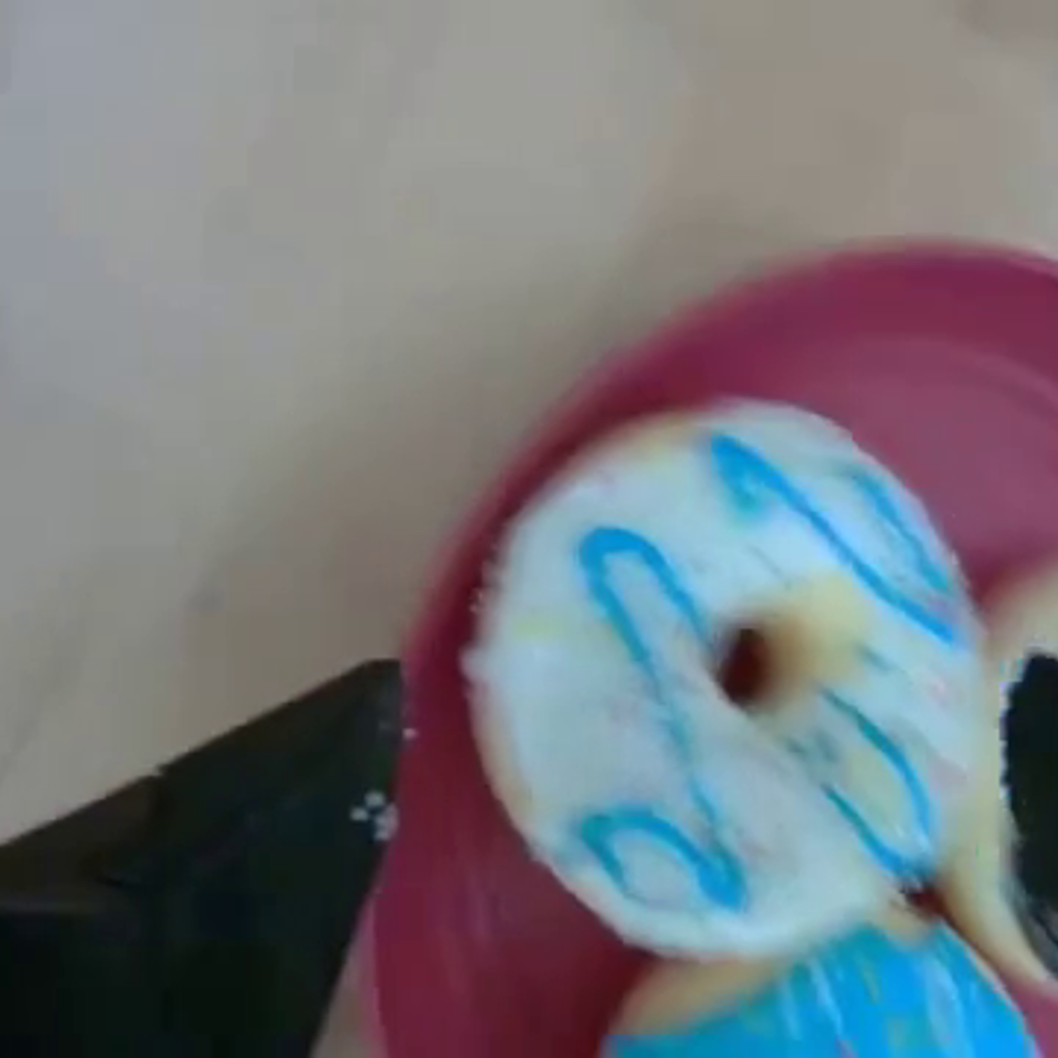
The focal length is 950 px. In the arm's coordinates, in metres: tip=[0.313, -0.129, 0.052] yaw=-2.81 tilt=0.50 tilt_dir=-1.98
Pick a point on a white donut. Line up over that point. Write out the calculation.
White donut: pixel (739, 721)
Spot straight below the gripper: (606, 681)
Error right in the picture ≈ 0.020 m
Error up in the picture ≈ -0.007 m
Picture right, in the arm's axes = (cos(yaw), sin(yaw)) = (cos(-2.81), sin(-2.81)) = (-0.946, -0.326)
Picture up, in the arm's axes = (-sin(yaw), cos(yaw)) = (0.326, -0.946)
Move = error right · picture right + error up · picture up = 0.020 · (-0.946, -0.326) + (-0.007) · (0.326, -0.946) = (-0.021, 0.000) m
Target = tip + move = (0.313, -0.129) + (-0.021, 0.000) = (0.292, -0.129) m
Distance to move = √((-0.021)² + 0.000²) = 0.021 m
Lined up to begin with (within 0.02 m)? 0.021 ≥ 0.02, so no
